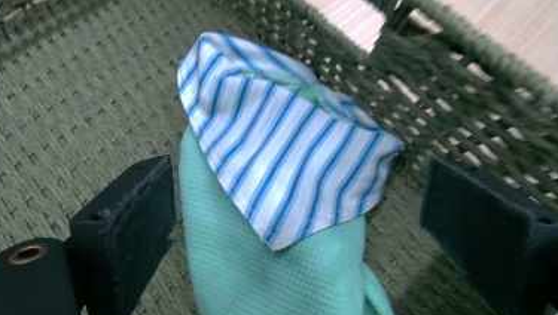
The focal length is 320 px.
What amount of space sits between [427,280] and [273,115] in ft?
0.43

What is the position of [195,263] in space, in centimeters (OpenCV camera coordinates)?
(-4.4, 5.6, 17.0)

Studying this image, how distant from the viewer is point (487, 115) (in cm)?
12.4

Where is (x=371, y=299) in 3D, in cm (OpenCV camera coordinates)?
(4.7, 7.3, 16.6)

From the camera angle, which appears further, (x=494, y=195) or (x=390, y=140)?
(x=390, y=140)

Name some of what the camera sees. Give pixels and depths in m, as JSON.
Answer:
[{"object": "mint cloth", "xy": [268, 287], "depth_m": 0.158}]

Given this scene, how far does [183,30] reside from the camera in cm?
24.4

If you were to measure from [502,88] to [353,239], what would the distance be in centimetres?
9.6

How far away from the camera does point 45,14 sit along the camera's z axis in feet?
0.81

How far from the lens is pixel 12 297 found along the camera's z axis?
0.164ft

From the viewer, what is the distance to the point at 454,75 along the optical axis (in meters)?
0.12

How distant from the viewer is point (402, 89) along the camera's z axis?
15.5cm

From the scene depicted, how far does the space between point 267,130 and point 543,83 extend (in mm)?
120

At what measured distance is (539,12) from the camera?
0.26 m

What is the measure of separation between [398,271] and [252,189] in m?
0.10

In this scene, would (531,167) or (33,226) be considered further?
(33,226)

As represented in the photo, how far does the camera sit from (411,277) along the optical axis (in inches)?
7.43

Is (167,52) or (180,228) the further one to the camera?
(167,52)
